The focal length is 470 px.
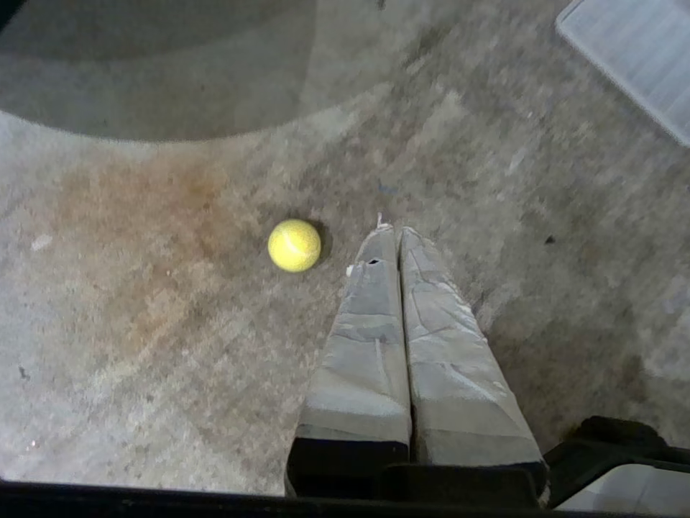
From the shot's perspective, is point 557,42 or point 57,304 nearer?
point 57,304

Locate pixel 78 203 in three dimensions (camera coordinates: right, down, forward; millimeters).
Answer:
(-359, -73, 631)

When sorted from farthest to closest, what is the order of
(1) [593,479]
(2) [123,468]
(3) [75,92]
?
1. (3) [75,92]
2. (2) [123,468]
3. (1) [593,479]

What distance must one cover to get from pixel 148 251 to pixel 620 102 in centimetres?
69.5

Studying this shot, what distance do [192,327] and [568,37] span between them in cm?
66.9

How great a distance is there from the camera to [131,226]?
0.628 metres

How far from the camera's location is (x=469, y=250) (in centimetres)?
63.3

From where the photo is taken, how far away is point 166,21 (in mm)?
665

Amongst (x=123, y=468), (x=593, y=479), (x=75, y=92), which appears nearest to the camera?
(x=593, y=479)

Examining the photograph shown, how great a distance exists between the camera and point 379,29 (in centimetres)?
67.0

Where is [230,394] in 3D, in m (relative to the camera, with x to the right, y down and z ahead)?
(-0.149, 0.177, 0.603)

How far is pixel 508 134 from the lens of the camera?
0.654 meters

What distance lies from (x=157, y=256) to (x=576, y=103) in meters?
0.622

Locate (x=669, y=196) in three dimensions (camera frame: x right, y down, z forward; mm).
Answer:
(460, -88, 647)

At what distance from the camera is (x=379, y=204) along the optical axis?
0.638 meters

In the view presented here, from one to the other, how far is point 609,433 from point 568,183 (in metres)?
0.331

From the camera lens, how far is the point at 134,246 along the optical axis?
0.625m

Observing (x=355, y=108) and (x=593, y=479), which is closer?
(x=593, y=479)

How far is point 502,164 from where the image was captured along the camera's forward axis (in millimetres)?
648

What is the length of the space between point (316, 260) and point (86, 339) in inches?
12.51

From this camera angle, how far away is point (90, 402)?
59.9 cm

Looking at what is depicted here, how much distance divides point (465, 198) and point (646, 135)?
0.282 metres
